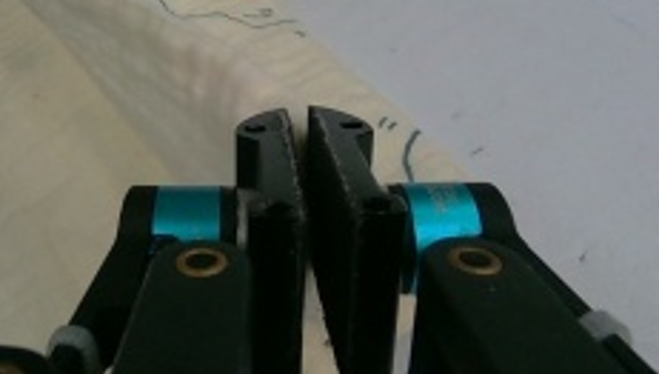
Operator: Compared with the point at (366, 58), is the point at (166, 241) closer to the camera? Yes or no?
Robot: yes
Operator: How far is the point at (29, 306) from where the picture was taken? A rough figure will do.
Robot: around 7 in
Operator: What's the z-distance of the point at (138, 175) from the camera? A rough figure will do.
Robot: around 8 in
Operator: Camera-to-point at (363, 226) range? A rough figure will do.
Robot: around 3 in
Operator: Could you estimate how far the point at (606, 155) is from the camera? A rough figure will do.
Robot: around 8 in
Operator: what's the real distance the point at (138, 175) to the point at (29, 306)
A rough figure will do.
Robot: around 2 in
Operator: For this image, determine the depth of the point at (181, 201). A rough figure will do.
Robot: around 3 in
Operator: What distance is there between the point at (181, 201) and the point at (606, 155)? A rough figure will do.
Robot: around 6 in
